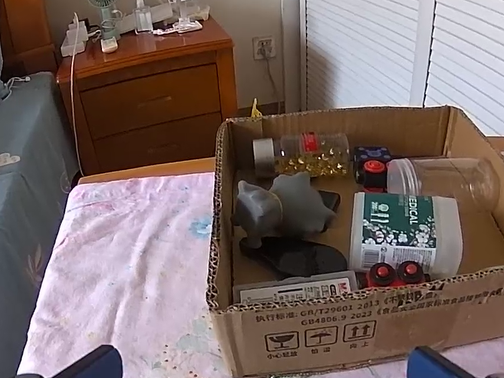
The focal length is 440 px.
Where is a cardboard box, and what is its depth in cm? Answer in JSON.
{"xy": [291, 343], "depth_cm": 26.6}
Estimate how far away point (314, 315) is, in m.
0.249
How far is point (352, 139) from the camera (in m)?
0.447
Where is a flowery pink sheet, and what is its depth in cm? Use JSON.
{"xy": [124, 279], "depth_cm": 37.1}
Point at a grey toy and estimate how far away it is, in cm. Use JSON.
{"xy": [291, 207], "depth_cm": 34.0}
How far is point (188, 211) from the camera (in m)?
0.434
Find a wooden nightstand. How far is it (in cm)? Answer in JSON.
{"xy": [153, 101], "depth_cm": 112.0}
